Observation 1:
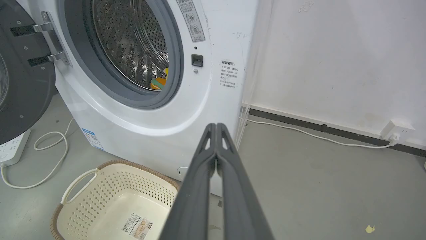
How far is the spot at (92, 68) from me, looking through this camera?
45.1 centimeters.
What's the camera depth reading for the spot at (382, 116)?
70.9 centimeters.
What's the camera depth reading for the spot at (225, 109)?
33.0 centimeters.
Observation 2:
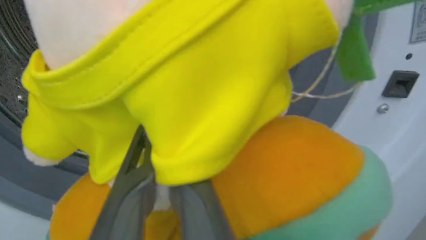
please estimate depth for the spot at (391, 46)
22.2 centimeters.
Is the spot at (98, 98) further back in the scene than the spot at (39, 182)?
No.
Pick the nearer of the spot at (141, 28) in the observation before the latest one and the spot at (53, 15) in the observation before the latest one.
The spot at (53, 15) in the observation before the latest one.
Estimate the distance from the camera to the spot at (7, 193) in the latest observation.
21.7 centimeters.
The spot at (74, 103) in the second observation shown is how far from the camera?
8.2 centimeters.
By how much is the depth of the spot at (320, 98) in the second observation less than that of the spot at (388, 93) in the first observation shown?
42.0 centimeters.
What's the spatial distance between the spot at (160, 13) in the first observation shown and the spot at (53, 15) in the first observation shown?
32.2 centimeters.
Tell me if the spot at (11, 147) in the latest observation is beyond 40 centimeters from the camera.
No.
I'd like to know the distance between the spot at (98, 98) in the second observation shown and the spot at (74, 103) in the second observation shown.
1.0 centimeters.
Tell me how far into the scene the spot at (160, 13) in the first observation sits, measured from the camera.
27.9 centimeters.
